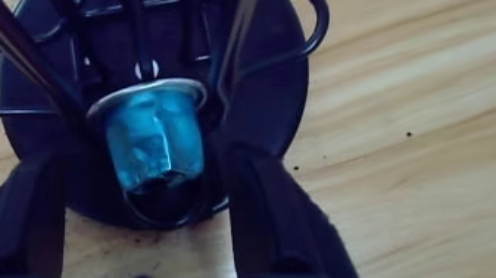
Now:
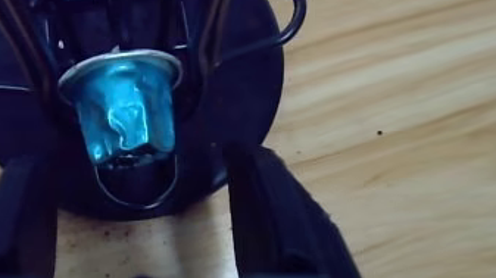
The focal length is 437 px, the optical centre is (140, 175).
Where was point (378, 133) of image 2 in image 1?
[408, 134]
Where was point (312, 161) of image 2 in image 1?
[338, 165]
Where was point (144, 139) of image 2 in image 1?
[168, 166]
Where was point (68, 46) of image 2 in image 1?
[93, 63]
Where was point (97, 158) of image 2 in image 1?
[127, 185]
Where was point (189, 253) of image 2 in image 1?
[217, 258]
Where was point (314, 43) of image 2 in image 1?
[343, 42]
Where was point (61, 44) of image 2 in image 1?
[87, 61]
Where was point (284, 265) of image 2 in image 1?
on the gripper
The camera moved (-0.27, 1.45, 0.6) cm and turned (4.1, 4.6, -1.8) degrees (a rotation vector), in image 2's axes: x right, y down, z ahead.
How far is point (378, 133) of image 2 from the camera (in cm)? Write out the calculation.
Match in image 1: (408, 134)
Lens distortion: small
Without the rotation = (408, 134) rotated by (-4.1, -4.6, 1.8) degrees = (362, 174)
Parallax in y = 174 - 133 = 41 px
Pixels from centre = 174 - 175 = -1 px
Depth = (focal length · move down - pixels from centre · move ahead) / parallax = (437 · 1.45 - (-1) · 0.6) / 41 = (633.65 - (-0.6)) / 41 = 634.25 / 41 = 15.5 cm
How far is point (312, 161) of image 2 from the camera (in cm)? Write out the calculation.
Match in image 1: (338, 165)
Lens distortion: small
Without the rotation = (338, 165) rotated by (-4.1, -4.6, 1.8) degrees = (297, 202)
Parallax in y = 202 - 161 = 41 px
Pixels from centre = 202 - 175 = 27 px
Depth = (focal length · move down - pixels from centre · move ahead) / parallax = (437 · 1.45 - 27 · 0.6) / 41 = (633.65 - 16.2) / 41 = 617.45 / 41 = 15.1 cm
